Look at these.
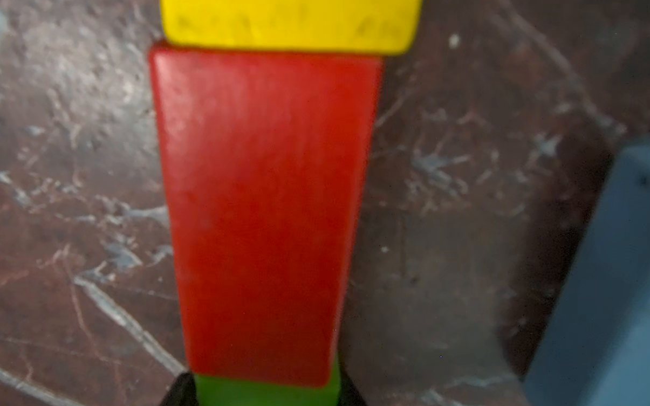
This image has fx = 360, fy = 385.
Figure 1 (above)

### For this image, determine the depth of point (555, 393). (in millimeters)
87 mm

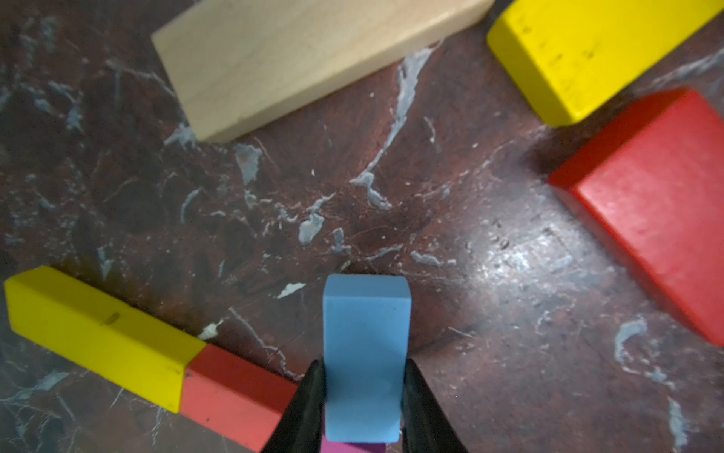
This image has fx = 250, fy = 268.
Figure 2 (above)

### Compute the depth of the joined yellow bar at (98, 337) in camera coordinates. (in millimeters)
112 mm

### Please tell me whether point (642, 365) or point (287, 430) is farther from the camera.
point (642, 365)

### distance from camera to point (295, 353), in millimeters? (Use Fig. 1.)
69 mm

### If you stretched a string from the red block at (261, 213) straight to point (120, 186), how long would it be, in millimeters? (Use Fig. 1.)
34 mm

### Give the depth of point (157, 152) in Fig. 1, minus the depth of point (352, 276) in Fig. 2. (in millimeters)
-26 mm

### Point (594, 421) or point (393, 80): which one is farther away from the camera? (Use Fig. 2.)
point (594, 421)

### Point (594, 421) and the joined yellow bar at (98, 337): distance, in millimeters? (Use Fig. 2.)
208 mm

